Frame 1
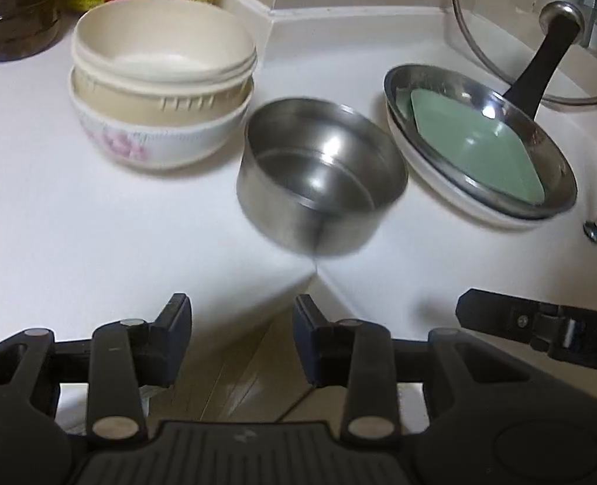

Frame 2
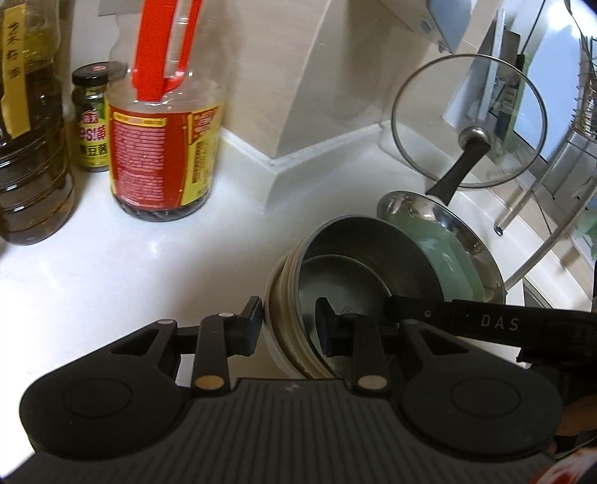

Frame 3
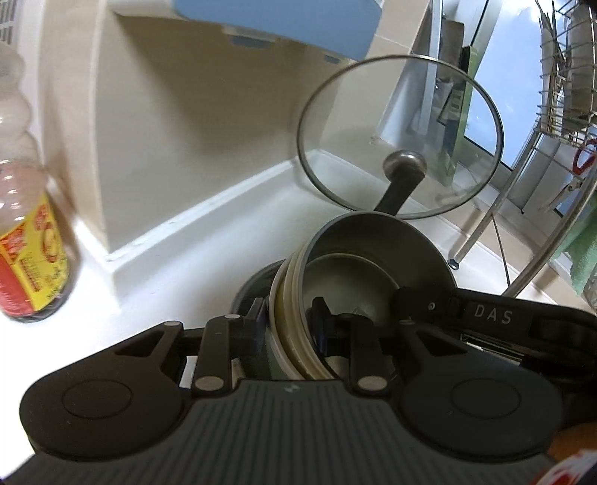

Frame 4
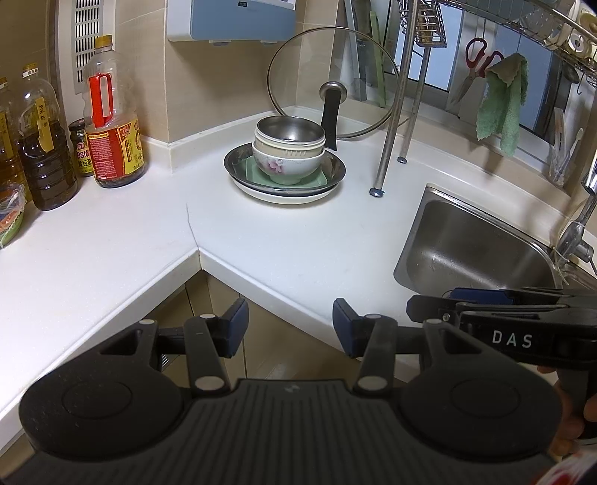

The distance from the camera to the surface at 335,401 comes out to 5.4 cm.
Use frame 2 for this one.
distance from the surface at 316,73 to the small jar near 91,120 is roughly 24.4 cm
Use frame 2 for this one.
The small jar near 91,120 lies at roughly 22.4 cm from the camera.
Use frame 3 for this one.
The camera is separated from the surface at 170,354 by 7.4 cm.
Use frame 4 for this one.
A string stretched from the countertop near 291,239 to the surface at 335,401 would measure 34.6 cm.
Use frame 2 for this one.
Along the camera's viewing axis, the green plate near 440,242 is 36.3 cm out.
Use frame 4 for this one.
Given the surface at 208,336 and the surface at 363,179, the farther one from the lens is the surface at 363,179.
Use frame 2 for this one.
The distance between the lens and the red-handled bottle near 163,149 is 19.7 cm.
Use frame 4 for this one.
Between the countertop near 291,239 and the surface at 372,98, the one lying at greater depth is the surface at 372,98.
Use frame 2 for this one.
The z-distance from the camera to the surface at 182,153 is 21.0 cm.
